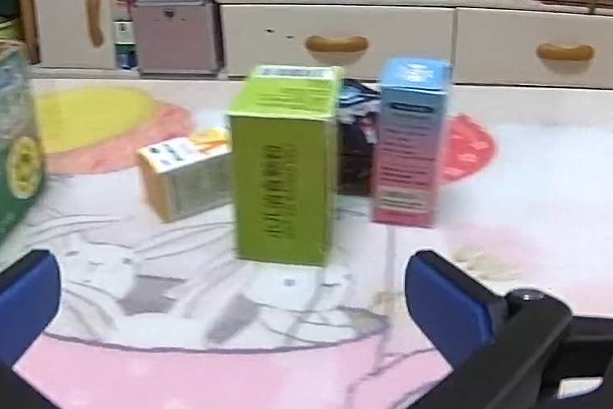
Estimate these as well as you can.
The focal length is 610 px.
Is the left half of the image free of the blue-and-pink box at (410,148)?
1: yes
2: no
1: yes
Which of the image's two halves, left or right, should you print if you want the small orange-and-white box at (184,173) out of the print?
1: right
2: left
1: right
Where should a robot be, left or right of the small orange-and-white box at (184,173), to push it away from the side edge of the picture it's nearest?
1: left
2: right
1: left
